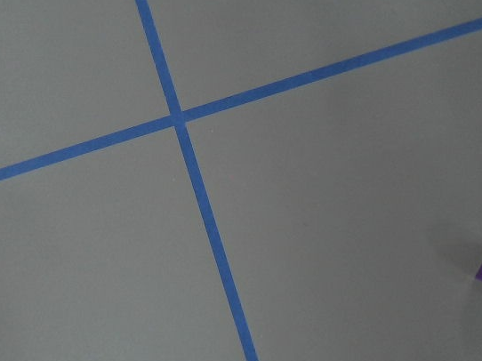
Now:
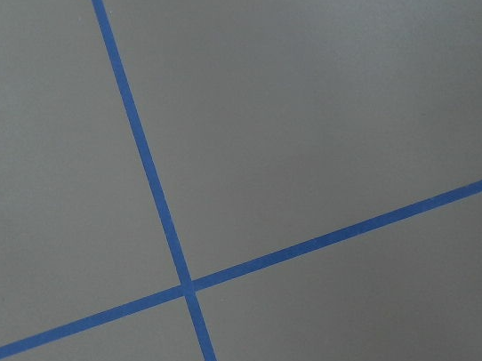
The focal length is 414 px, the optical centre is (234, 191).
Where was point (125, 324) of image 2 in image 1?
[114, 153]
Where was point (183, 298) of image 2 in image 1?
[172, 128]
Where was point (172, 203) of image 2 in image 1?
[162, 30]
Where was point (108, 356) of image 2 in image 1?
[98, 182]
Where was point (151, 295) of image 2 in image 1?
[140, 125]
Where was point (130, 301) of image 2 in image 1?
[118, 130]
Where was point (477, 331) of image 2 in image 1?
[465, 168]
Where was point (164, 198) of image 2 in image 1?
[153, 25]
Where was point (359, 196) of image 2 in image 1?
[358, 29]
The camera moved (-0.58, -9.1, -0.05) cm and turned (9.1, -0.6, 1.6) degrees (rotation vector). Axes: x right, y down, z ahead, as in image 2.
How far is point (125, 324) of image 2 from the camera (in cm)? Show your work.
In image 1: (114, 153)
Lens distortion: small
Corrected for the turn = (114, 153) rotated by (-9.1, 0.6, -1.6) degrees = (119, 222)
Disparity in y = 222 - 324 = -102 px
Pixels from centre = 222 - 191 = 31 px
Depth = (focal length * move down - pixels from centre * move ahead) / disparity = (414 * (-9.1) - 31 * (-0.05)) / (-102) = (-3767.4 - (-1.55)) / (-102) = -3765.85 / (-102) = 36.9 cm
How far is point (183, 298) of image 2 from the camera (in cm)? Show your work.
In image 1: (172, 128)
Lens distortion: small
Corrected for the turn = (172, 128) rotated by (-9.1, 0.6, -1.6) degrees = (176, 196)
Disparity in y = 196 - 298 = -102 px
Pixels from centre = 196 - 191 = 5 px
Depth = (focal length * move down - pixels from centre * move ahead) / disparity = (414 * (-9.1) - 5 * (-0.05)) / (-102) = (-3767.4 - (-0.25)) / (-102) = -3767.15 / (-102) = 36.9 cm
